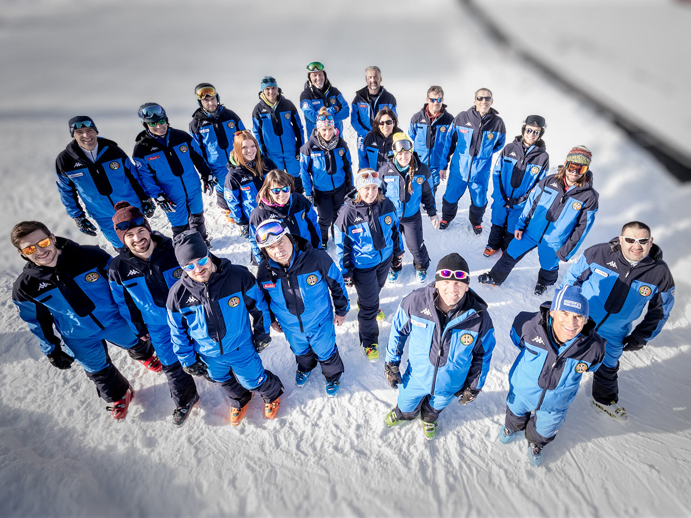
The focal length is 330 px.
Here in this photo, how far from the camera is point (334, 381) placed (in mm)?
3922

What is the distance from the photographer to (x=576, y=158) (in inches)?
159

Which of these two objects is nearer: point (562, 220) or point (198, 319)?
point (198, 319)

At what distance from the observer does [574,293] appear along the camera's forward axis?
2.66 meters

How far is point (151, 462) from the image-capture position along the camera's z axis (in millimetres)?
3418

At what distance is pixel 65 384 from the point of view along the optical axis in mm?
4180

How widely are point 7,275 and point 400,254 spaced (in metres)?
6.64

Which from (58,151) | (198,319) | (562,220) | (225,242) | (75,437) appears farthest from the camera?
(58,151)

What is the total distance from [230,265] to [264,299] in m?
0.48

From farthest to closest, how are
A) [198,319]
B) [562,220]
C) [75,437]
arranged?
[562,220], [75,437], [198,319]

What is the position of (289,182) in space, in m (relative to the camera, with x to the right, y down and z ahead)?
(-0.67, -0.90, 3.93)

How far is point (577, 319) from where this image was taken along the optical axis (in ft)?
8.51

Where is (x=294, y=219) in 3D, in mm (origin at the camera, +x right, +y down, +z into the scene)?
(-639, -489, 4156)

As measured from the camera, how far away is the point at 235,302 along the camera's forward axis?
3.04m

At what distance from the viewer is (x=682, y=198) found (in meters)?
6.10

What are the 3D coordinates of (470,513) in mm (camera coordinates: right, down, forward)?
(1139, 2325, 3029)

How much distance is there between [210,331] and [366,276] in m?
1.82

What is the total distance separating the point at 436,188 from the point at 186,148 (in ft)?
15.3

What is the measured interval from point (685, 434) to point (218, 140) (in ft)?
24.3

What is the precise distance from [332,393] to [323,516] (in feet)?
3.90

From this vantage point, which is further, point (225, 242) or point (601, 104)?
point (225, 242)

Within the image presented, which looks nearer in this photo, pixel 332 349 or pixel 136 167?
pixel 332 349

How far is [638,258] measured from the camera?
3252 mm
